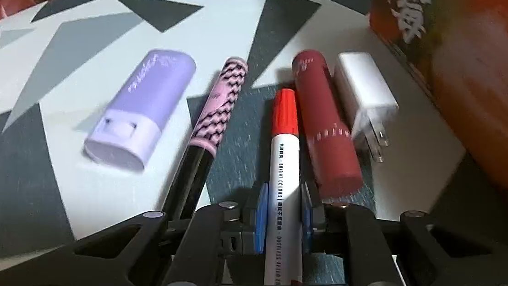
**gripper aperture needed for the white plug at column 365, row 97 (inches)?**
1.0 in

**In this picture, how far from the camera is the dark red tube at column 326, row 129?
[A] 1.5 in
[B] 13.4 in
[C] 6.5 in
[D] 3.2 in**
C

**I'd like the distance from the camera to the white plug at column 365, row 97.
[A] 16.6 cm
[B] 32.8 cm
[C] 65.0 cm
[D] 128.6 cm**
A

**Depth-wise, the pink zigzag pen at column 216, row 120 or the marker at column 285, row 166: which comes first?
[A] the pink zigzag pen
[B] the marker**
B

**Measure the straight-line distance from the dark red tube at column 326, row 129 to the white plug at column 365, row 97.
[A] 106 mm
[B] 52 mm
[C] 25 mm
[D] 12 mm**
C

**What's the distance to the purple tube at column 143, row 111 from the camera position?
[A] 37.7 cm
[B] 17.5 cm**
B

